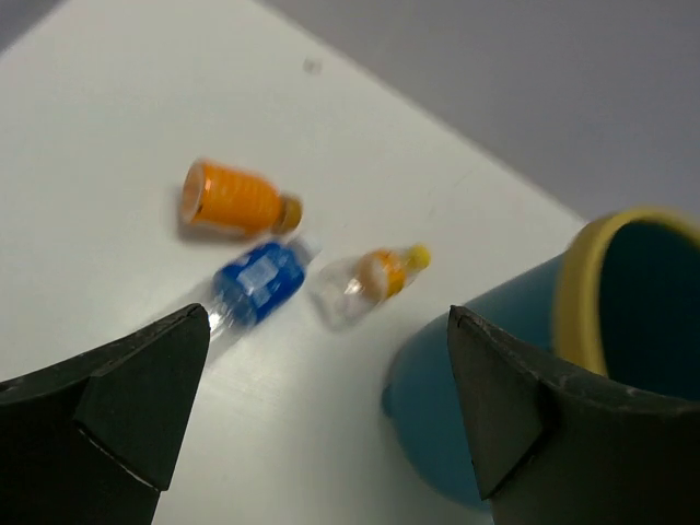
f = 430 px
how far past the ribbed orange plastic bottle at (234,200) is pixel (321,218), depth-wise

Roughly 0.109 meters.

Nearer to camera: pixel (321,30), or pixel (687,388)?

That would be pixel (687,388).

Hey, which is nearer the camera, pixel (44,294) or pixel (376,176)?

Pixel (44,294) is closer to the camera.

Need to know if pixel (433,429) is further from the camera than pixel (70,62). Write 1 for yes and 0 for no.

0

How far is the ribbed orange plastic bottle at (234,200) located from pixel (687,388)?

My estimate is 0.440 meters.

